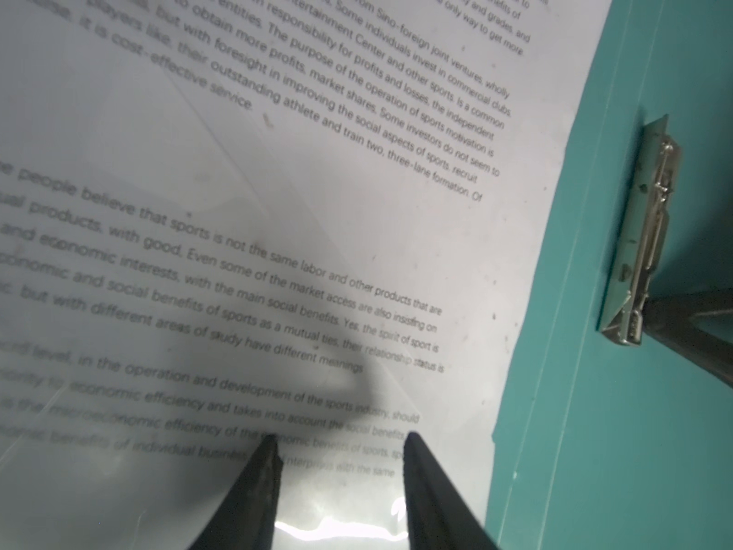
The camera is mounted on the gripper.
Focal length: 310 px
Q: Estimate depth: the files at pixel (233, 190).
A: Around 8.7 cm.
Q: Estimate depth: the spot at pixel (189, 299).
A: Around 8.3 cm.
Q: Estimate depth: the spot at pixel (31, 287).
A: Around 6.9 cm.
